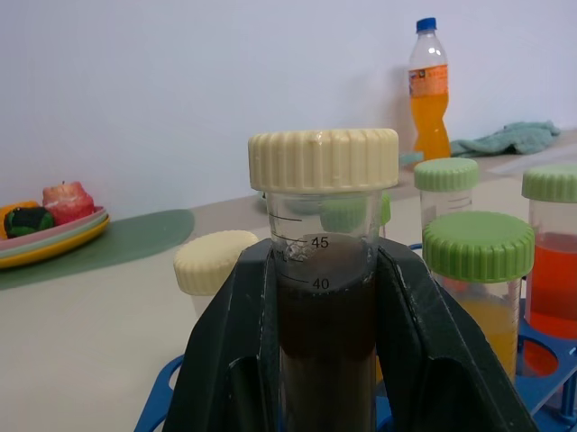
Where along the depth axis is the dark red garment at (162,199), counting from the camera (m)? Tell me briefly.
I'd need a view that shows the dark red garment, and this one doesn't.

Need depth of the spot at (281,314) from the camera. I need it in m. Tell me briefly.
0.085 m, roughly.

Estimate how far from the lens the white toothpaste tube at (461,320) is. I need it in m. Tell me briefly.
I can't see the white toothpaste tube here.

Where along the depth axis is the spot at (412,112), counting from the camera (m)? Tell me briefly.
It's roughly 0.604 m from the lens.

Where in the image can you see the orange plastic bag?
I can't answer that: there isn't an orange plastic bag in the photo.

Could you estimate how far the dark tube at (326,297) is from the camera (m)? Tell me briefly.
Close to 0.078 m.

